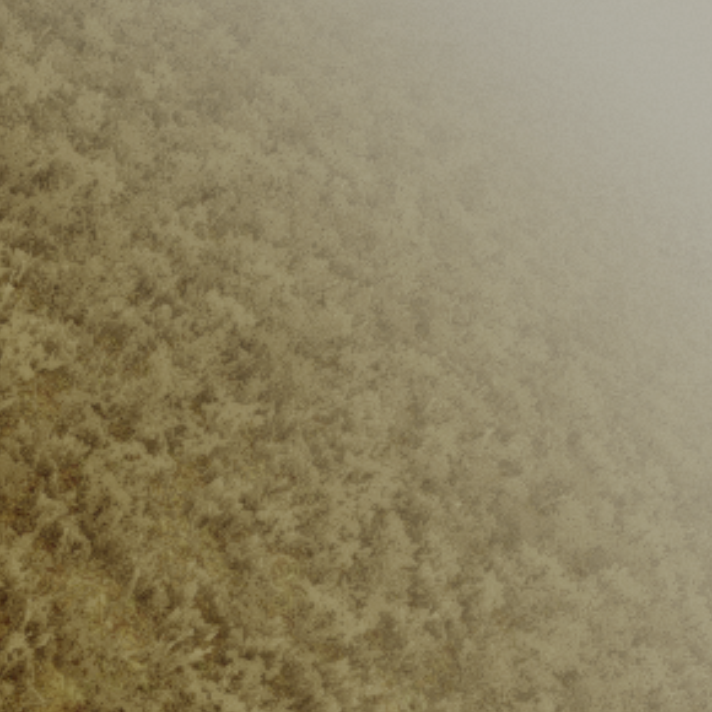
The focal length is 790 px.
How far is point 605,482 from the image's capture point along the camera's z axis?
11253mm

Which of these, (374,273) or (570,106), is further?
(570,106)

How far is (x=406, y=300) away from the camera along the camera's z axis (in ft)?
36.7

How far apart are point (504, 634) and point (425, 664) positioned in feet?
5.64

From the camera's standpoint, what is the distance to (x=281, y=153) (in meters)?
11.9

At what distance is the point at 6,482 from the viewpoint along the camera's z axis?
5.28m

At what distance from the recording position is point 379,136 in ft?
51.4

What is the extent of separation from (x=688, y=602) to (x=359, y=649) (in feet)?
17.3

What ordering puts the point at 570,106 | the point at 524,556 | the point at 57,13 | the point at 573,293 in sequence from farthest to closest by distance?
1. the point at 570,106
2. the point at 573,293
3. the point at 57,13
4. the point at 524,556

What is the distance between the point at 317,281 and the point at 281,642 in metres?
4.67

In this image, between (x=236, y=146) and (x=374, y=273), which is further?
(x=374, y=273)

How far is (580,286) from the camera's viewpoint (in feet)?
54.2

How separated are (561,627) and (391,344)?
366 centimetres

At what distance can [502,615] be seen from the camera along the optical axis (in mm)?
8346

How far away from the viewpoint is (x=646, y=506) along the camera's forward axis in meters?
11.1

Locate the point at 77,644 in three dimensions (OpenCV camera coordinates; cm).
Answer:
(-185, 190, 512)

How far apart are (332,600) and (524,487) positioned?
426 cm

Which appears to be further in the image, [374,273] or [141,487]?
[374,273]

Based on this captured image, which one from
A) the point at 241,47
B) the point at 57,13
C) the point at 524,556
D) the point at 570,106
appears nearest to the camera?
the point at 524,556

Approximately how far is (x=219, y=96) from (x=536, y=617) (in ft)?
28.1

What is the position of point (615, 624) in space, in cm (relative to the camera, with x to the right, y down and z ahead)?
(253, 266, 854)

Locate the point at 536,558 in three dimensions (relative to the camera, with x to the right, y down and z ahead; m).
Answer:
(1.75, 2.00, 8.37)

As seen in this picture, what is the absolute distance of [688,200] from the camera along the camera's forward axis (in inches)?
1299
